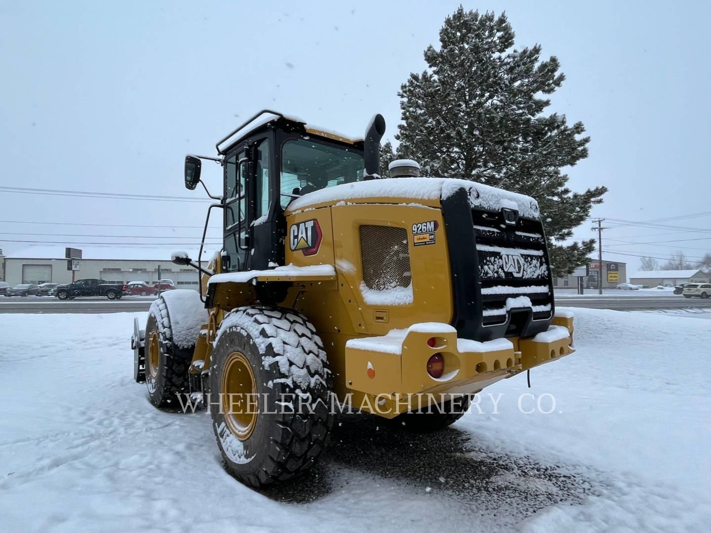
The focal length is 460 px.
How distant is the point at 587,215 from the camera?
12906mm

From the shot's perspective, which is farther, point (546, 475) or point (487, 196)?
point (546, 475)

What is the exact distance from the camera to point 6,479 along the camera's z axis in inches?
116

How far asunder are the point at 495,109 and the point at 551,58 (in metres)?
2.47

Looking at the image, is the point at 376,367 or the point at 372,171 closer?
the point at 376,367

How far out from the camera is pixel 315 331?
323cm

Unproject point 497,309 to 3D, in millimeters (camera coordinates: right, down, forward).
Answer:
(894, 268, 2865)

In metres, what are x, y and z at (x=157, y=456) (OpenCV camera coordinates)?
(-1.51, 1.45, 3.49)

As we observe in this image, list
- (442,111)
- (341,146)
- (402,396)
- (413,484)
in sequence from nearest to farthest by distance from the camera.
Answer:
1. (402,396)
2. (413,484)
3. (341,146)
4. (442,111)

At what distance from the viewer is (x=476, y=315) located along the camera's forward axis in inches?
105

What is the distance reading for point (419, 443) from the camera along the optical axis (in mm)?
4188

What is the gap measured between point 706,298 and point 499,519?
4899 cm

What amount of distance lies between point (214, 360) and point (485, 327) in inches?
82.1

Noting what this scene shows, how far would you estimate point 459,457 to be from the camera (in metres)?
3.83

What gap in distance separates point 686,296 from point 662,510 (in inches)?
1992

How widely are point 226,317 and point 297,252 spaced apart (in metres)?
0.74

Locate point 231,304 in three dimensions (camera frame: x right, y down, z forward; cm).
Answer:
(-111, 34, 410)

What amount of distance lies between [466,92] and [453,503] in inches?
454

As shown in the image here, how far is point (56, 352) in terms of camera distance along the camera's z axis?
8648mm

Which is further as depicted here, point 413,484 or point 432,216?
point 413,484

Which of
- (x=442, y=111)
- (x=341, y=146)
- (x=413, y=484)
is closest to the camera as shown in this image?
(x=413, y=484)

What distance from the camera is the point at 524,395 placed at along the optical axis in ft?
19.5

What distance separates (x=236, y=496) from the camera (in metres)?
2.86
